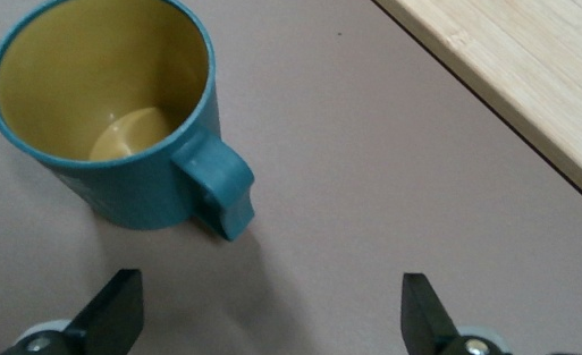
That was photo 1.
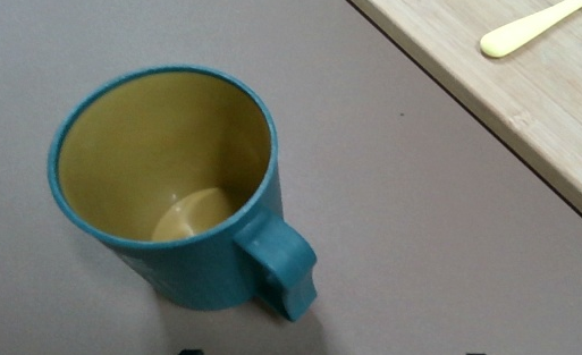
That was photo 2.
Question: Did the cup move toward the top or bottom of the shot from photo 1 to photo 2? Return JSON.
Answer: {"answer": "bottom"}

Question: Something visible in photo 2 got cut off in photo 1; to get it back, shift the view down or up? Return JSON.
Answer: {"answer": "up"}

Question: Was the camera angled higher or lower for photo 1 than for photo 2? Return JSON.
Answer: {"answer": "lower"}

